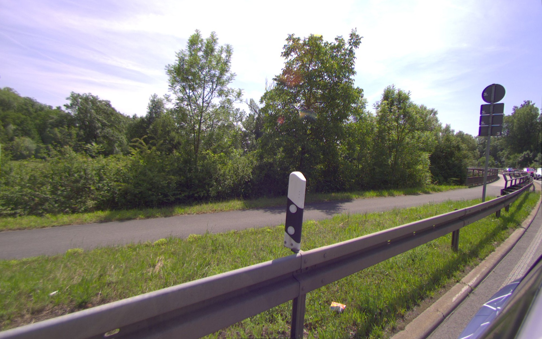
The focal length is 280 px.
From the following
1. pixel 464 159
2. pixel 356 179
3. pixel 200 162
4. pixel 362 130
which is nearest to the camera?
pixel 200 162

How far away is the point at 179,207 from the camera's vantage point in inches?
339

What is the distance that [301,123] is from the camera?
422 inches

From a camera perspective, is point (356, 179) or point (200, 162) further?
point (356, 179)

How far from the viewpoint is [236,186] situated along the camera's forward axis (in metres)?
11.1

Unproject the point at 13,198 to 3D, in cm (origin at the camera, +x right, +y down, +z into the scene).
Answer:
(-705, 85, 779)

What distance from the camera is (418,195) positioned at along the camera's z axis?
1279 cm

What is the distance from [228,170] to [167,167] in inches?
90.0

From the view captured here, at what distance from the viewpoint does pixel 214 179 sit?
10.5 metres

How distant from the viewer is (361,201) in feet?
34.8

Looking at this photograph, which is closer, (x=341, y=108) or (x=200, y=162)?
(x=200, y=162)

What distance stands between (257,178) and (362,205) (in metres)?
4.27

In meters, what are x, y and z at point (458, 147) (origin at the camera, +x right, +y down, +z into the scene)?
(31.75, -2.93, 46.55)

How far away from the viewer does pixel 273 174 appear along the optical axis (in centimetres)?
1187

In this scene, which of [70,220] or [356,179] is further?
[356,179]

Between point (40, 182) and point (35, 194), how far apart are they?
45cm

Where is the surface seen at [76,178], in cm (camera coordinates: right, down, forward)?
(-616, 39, 905)

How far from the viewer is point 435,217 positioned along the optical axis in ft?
24.5

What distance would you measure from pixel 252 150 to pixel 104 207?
5395 millimetres

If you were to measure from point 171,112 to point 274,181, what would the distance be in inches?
200

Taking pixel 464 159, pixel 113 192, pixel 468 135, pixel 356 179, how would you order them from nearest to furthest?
pixel 113 192 → pixel 356 179 → pixel 464 159 → pixel 468 135

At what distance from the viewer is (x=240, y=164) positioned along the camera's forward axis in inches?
444

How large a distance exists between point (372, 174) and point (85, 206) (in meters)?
12.7
